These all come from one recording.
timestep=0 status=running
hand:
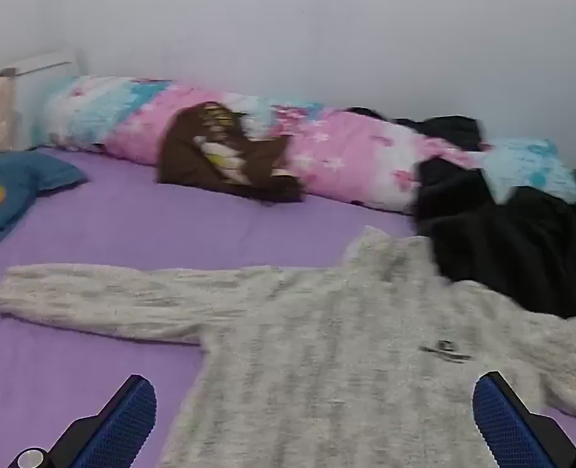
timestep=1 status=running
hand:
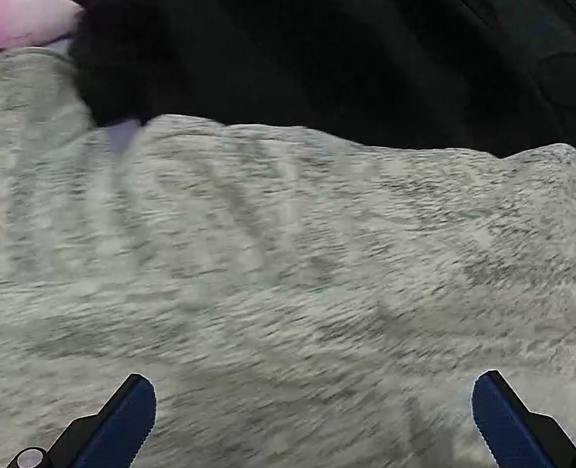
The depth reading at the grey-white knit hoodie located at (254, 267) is 6.4 in.
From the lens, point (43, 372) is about 5.3 in away.
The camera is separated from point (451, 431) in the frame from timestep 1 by 5.3 in.
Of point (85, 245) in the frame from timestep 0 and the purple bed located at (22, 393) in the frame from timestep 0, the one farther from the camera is point (85, 245) in the frame from timestep 0.
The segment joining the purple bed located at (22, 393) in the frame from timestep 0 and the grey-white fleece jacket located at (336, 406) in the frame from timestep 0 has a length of 19.4 in.
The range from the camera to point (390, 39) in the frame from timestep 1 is 9.0 in.
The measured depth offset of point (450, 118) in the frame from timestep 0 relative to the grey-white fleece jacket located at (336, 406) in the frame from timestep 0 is 31.2 in.
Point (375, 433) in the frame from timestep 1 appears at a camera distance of 5.0 in.
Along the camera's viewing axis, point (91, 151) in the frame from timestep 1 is 8.9 in out.
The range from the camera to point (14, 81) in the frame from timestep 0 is 40.6 in.
